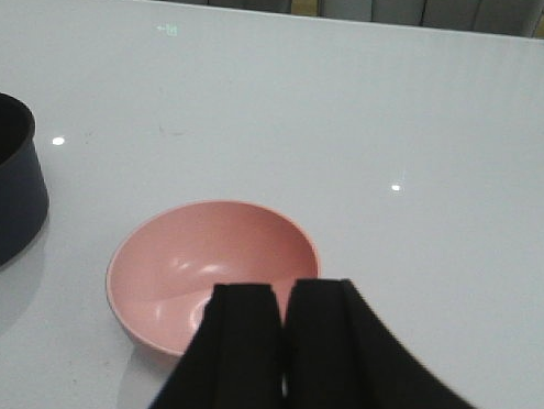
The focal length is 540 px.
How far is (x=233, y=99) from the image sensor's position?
2.107ft

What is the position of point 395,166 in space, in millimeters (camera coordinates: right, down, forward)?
(123, -38, 541)

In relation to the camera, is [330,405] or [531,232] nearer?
[330,405]

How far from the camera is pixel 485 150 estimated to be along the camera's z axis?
0.567 m

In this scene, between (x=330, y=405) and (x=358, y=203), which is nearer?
(x=330, y=405)

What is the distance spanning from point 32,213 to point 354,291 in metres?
0.378

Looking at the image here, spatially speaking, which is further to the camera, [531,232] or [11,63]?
[11,63]

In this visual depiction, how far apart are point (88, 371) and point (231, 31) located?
1.927 feet

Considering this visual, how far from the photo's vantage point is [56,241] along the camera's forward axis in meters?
0.444

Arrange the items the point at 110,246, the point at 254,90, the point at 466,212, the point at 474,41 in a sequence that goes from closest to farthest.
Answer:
the point at 110,246 → the point at 466,212 → the point at 254,90 → the point at 474,41

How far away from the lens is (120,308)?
0.323 metres

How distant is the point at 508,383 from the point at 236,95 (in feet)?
1.417

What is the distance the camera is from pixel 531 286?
42.0 cm

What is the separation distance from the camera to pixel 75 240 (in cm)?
44.6

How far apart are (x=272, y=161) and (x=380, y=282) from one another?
18.1 centimetres

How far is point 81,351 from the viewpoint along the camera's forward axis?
36.5 centimetres

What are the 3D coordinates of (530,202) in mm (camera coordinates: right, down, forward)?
(236, -2, 500)

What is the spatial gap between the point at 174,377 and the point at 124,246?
288 mm

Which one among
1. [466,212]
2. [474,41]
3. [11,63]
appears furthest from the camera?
[474,41]

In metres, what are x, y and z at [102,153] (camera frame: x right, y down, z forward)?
(-0.171, -0.052, 0.545)

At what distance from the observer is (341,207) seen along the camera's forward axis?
48.8cm

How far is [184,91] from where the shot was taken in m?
0.655
